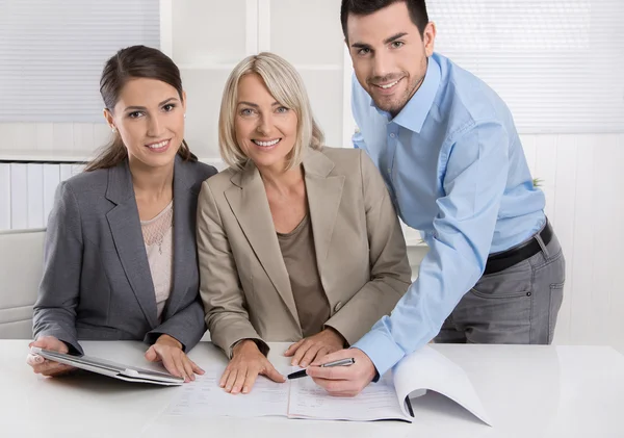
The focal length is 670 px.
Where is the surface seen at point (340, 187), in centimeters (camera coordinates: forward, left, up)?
(188, -8, 9)

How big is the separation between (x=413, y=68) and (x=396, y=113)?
0.16 metres

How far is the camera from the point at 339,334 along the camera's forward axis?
1.74 metres

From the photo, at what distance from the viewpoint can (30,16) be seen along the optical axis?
404 cm

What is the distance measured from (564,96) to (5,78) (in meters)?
3.40

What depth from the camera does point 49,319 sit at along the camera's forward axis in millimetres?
1721

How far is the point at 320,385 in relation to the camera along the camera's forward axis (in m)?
1.39

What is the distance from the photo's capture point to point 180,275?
186 centimetres

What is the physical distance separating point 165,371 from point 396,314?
559 mm

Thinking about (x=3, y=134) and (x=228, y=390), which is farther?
(x=3, y=134)

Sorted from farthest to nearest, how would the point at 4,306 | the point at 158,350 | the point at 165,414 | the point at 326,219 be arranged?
the point at 4,306 > the point at 326,219 > the point at 158,350 > the point at 165,414

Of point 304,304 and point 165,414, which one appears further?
point 304,304

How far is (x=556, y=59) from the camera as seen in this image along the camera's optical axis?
394 cm

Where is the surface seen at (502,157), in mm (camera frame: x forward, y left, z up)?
(1680, -481, 155)

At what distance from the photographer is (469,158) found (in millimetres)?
1649

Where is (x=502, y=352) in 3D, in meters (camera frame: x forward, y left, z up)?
(1.69, -0.48, -0.34)

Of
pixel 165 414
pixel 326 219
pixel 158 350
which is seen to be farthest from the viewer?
pixel 326 219

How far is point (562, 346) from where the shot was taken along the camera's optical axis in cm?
173

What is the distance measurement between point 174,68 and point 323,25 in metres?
1.95

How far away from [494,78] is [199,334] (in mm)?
2829

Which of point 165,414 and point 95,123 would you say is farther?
point 95,123

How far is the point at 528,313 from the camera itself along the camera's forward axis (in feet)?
6.79

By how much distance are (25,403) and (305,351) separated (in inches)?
25.1
